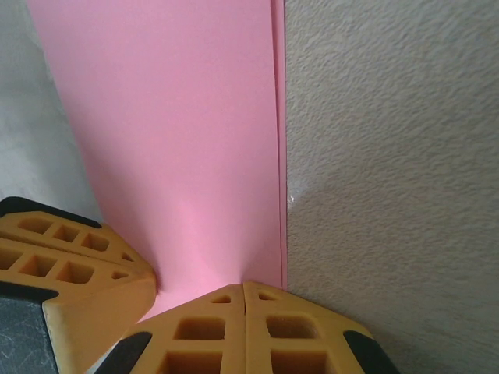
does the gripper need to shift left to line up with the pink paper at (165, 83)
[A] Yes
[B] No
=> A
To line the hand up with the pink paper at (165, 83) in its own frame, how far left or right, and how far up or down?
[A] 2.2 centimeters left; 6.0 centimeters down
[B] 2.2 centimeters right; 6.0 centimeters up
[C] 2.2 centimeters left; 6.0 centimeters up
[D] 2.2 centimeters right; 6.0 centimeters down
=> C
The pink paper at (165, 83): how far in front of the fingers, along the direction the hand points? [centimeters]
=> 1.3 centimeters
